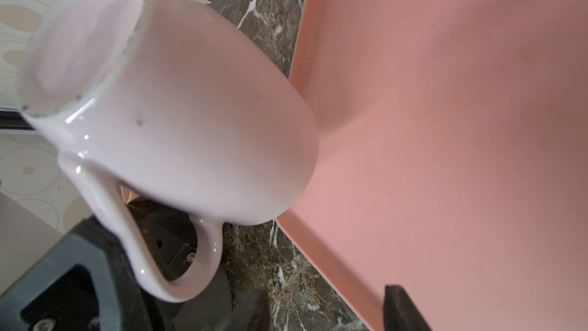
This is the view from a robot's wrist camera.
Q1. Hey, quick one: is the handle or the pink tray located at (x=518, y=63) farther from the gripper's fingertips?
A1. The pink tray

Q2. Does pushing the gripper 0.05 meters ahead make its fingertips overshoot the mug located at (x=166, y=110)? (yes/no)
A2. Yes

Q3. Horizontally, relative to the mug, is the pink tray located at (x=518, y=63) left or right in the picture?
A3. Right

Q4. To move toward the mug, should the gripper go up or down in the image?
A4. Up

